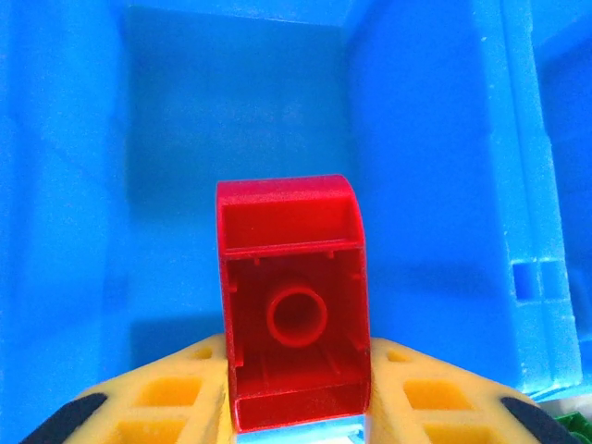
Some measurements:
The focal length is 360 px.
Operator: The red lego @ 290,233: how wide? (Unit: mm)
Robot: About 31 mm, judging by the image.
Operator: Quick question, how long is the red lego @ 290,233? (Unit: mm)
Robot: It's about 56 mm long.
